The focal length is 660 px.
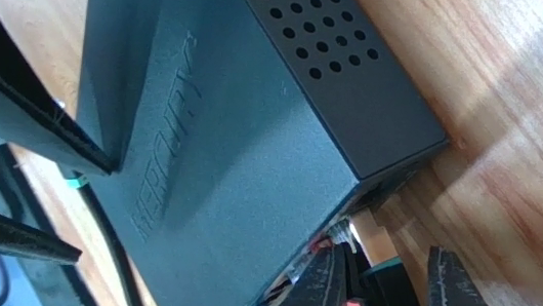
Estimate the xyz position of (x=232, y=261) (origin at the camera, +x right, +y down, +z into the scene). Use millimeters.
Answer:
(-10, 30, 185)

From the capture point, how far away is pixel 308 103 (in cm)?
13.0

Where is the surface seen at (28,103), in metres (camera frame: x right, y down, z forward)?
(-0.069, -0.014, 0.207)

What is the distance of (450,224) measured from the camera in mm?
143

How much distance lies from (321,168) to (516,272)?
0.152ft

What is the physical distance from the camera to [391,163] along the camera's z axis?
12.8cm

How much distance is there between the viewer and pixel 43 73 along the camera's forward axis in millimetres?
371

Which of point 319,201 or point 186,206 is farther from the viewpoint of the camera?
point 186,206

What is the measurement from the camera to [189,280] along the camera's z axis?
0.218 meters

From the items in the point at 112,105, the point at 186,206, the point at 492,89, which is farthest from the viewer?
the point at 112,105

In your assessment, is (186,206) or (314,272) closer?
(314,272)

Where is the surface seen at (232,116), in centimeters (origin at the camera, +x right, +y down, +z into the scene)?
(-0.8, -0.8, 15.7)

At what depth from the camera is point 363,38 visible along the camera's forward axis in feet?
0.463

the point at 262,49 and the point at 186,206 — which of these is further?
the point at 186,206

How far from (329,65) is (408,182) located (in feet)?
0.114

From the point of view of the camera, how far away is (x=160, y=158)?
204 millimetres

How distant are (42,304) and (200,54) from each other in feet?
1.617

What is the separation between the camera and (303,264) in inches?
6.39

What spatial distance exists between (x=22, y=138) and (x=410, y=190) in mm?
134

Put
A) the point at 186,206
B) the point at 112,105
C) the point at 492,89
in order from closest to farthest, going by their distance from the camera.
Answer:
the point at 492,89 < the point at 186,206 < the point at 112,105

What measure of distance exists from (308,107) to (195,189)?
0.068 metres

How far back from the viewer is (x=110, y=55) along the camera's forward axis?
8.09 inches

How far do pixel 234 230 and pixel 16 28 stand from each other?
25.4 cm
